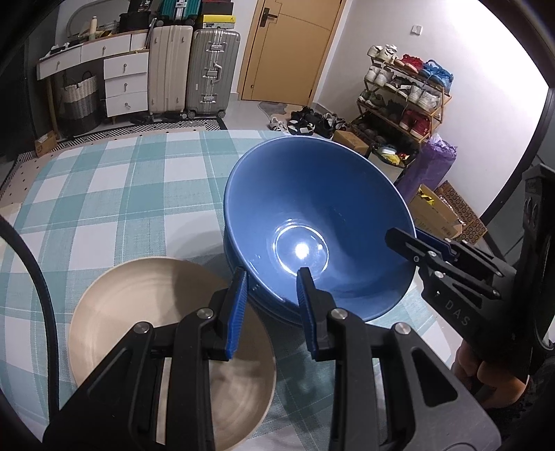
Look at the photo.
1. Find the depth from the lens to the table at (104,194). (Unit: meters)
The camera is 0.329 m from the table at (104,194).
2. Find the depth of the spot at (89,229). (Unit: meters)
The camera is 0.270 m from the spot at (89,229).
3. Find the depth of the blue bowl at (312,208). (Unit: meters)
The camera is 0.234 m from the blue bowl at (312,208).
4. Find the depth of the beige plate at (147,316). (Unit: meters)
The camera is 0.212 m from the beige plate at (147,316).
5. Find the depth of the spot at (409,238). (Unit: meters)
The camera is 0.159 m from the spot at (409,238).
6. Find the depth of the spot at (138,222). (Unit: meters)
The camera is 0.312 m from the spot at (138,222).
